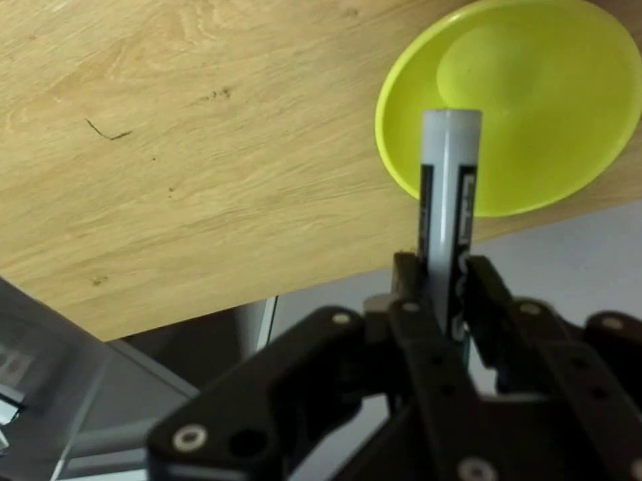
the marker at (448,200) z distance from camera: 149 mm
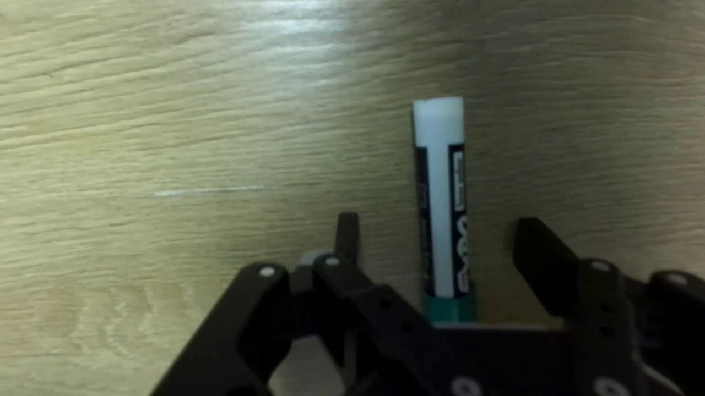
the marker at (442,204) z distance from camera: 165 mm
